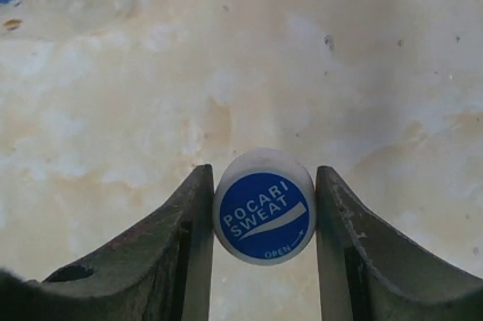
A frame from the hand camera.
Prompt: i wonder if the blue label at (262, 212) is wider than 4 centimetres
a. No
b. Yes
Response: a

